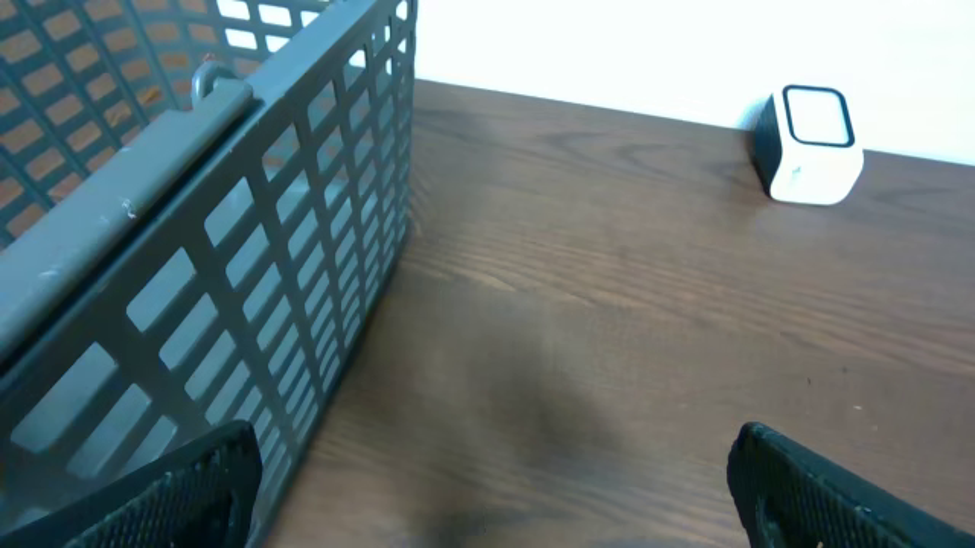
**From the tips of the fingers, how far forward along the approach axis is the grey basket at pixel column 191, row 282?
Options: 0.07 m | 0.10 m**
0.07 m

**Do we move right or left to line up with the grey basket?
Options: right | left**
left

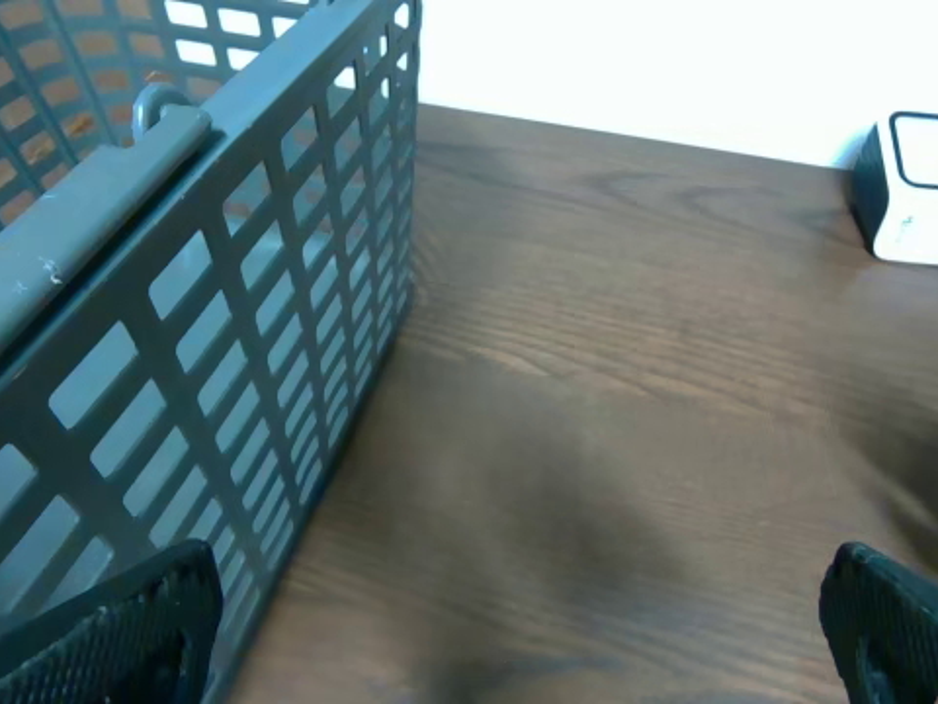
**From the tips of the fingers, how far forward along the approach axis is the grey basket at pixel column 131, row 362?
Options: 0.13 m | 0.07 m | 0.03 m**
0.07 m

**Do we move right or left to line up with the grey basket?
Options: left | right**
left

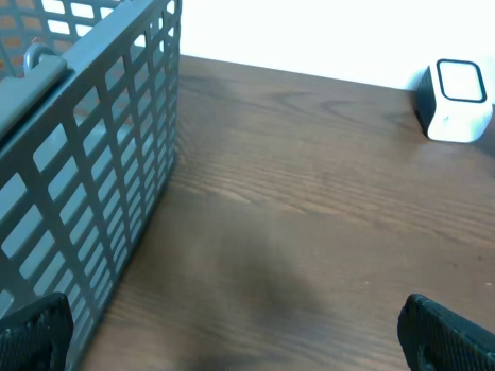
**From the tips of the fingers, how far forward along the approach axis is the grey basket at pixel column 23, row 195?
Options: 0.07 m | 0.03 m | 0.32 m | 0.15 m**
0.07 m

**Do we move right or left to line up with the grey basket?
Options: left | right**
left

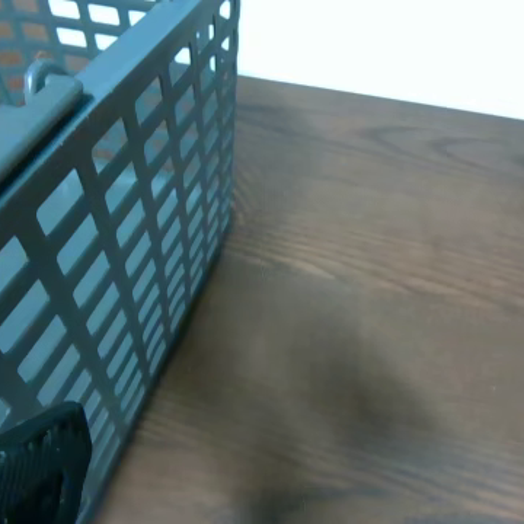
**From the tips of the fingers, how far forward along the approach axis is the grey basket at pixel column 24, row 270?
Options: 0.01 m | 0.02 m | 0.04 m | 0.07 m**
0.07 m

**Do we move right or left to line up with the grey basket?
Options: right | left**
left

